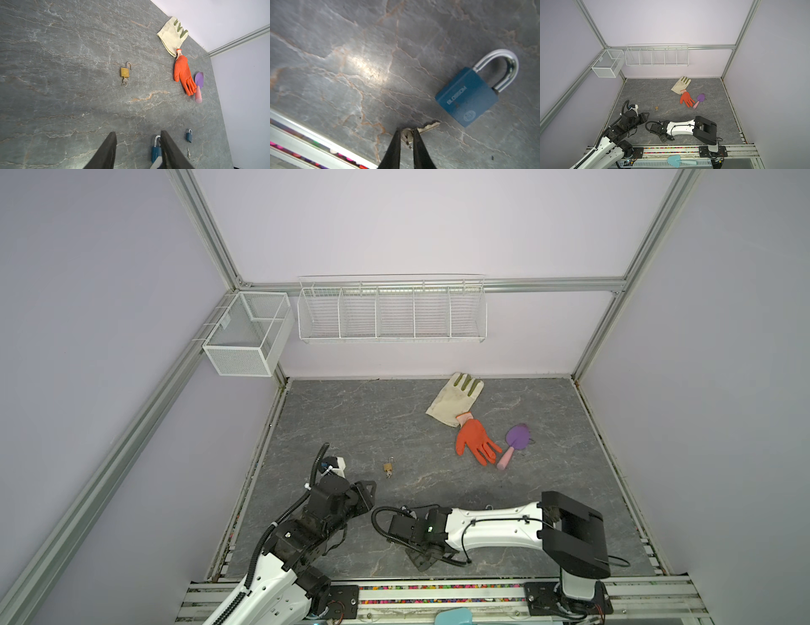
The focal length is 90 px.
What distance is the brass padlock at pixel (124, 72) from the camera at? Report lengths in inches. 10.4 inches
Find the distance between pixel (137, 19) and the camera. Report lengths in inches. 14.5 inches
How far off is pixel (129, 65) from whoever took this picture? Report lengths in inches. 11.5 inches
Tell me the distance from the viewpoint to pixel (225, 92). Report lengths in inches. 25.0 inches
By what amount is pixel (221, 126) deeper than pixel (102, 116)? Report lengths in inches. 13.1 inches
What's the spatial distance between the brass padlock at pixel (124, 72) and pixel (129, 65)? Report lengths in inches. 1.4 inches
